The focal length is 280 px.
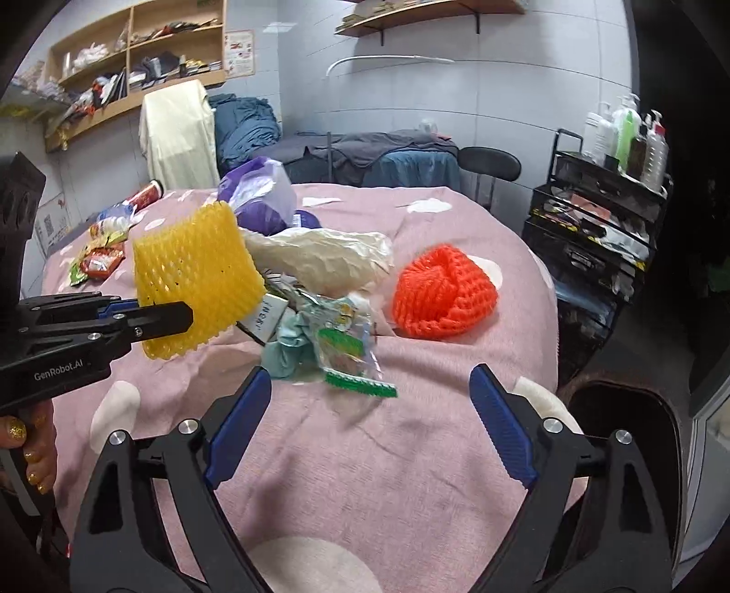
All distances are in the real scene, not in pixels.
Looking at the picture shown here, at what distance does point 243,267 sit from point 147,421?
0.13 m

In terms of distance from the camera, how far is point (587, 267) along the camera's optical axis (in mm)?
476

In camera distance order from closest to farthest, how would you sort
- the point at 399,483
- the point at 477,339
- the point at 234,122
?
the point at 399,483 < the point at 477,339 < the point at 234,122

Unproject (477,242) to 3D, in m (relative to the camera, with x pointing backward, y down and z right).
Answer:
(-0.310, -0.061, 0.125)

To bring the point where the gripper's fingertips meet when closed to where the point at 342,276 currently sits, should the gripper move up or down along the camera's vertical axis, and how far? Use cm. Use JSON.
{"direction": "up", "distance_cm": 5.3}

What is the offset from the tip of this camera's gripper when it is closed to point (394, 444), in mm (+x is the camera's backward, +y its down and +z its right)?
(-5, 43, 12)

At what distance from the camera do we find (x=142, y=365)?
18.0 cm

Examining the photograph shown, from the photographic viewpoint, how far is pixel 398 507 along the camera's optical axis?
10.6 centimetres

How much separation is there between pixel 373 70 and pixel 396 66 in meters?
0.22

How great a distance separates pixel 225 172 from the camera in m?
1.69

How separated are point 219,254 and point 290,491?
0.430 ft

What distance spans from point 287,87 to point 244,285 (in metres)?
3.08

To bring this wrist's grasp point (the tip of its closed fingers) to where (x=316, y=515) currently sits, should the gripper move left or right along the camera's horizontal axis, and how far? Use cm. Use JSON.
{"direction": "left", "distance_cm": 2.6}

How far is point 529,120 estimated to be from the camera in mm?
912

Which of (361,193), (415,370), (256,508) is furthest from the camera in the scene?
(361,193)

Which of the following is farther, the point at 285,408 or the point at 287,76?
the point at 287,76

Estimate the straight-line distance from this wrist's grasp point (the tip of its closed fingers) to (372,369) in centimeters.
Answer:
5.2

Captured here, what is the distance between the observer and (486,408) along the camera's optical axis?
3.73 inches

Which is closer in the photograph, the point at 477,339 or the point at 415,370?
the point at 415,370

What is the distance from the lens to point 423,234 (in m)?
0.33

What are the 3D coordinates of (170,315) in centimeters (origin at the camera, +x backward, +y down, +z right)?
(-12.6, 1.2, -11.0)

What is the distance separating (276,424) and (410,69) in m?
1.77

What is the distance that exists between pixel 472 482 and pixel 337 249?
195 mm

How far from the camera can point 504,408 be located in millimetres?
81

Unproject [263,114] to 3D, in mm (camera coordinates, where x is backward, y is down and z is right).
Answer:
(-2047, -1654, -975)

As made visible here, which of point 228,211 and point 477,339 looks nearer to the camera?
point 228,211

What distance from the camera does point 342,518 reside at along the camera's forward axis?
9.9 cm
